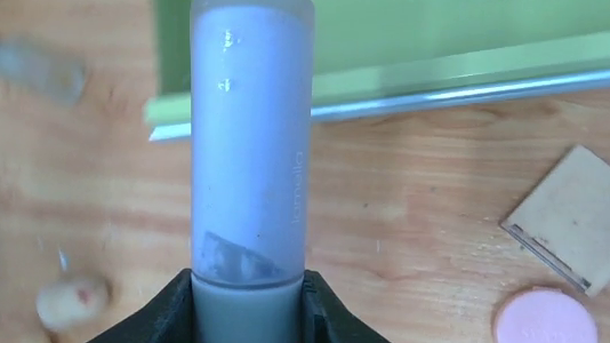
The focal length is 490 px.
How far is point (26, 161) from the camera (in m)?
0.433
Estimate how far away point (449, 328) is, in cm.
32.3
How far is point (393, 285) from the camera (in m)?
0.335
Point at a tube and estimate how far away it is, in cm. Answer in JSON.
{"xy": [250, 18], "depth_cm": 11.1}
